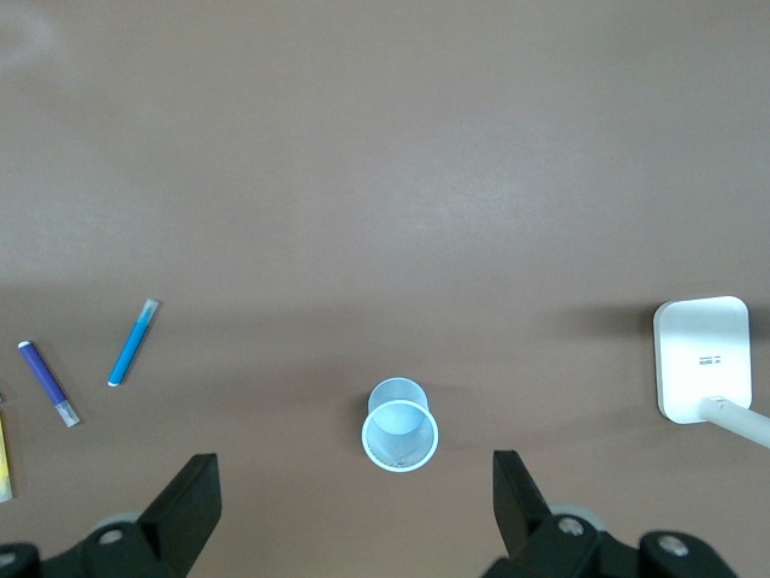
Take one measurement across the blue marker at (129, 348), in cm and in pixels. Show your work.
Physical size ≈ 13.2 cm
Edge pixels: (112, 385), (153, 299)
Size in pixels = √((153 − 112)² + (385 − 299)²) = 95 px
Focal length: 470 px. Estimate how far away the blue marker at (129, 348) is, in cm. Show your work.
Distance from the camera = focal length × physical size ÷ size in pixels = 470 × 13.2 ÷ 95 = 65.3 cm
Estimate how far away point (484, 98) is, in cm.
60.5
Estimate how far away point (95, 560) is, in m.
0.10
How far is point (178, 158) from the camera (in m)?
0.62
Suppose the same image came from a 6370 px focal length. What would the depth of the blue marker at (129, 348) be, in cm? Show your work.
Distance from the camera = focal length × physical size ÷ size in pixels = 6370 × 13.2 ÷ 95 = 885.1 cm
